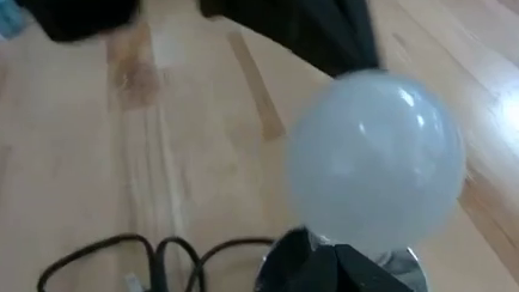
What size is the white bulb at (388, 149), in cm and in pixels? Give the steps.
Actual size ≈ 5.7 cm
Edge pixels: (319, 234), (432, 96)
Size in the image = √((432 - 319)² + (234 - 96)²) = 178 px
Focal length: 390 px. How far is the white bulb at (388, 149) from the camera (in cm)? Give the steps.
Depth = focal length · actual size / size in the image = 390 · 5.7 / 178 = 12.5 cm
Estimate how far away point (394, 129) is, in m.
0.117
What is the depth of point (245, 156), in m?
0.299
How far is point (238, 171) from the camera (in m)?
0.289
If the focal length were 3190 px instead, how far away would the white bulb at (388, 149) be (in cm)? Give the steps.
Depth = focal length · actual size / size in the image = 3190 · 5.7 / 178 = 102.2 cm
